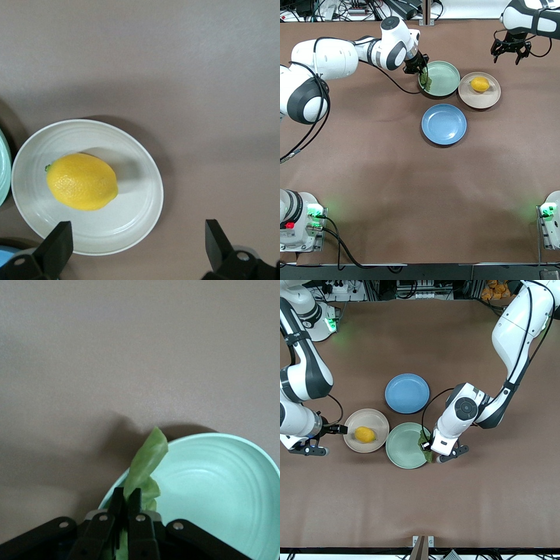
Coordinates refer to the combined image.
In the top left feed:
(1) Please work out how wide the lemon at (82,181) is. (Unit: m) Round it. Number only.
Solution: 0.08
